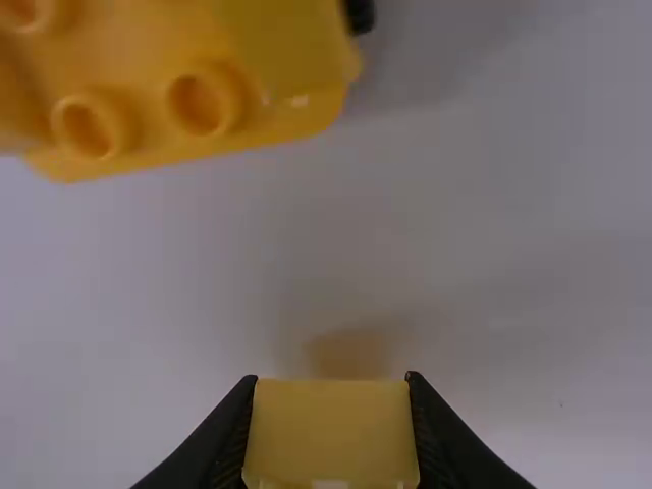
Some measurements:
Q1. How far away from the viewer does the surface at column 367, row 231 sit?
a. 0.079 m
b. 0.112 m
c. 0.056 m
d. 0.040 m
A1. a. 0.079 m

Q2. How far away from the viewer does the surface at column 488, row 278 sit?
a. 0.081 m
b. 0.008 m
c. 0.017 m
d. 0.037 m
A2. a. 0.081 m

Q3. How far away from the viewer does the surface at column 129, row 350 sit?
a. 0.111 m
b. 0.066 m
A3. a. 0.111 m

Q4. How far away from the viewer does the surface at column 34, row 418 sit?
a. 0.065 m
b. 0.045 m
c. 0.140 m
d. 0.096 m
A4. c. 0.140 m

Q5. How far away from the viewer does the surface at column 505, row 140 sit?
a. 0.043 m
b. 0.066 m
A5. b. 0.066 m

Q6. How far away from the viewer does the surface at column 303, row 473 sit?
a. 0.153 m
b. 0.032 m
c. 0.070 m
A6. c. 0.070 m

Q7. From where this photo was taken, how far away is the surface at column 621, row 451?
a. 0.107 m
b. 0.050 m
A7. a. 0.107 m

